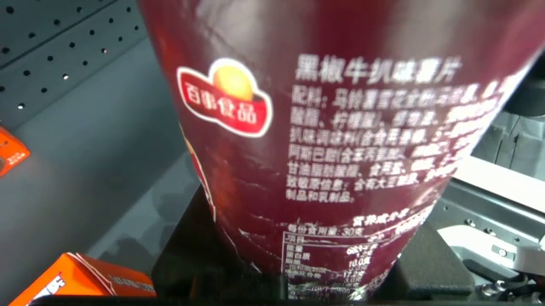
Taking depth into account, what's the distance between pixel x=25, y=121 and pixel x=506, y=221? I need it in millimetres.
Around 583 millimetres, point to point.
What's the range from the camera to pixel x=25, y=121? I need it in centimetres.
About 28 centimetres from the camera.
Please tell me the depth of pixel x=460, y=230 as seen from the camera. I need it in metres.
That's 0.37 metres.
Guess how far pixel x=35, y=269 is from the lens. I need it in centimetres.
22 centimetres or so.
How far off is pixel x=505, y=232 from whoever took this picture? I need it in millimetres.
369 millimetres, roughly.
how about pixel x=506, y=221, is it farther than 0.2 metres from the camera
yes
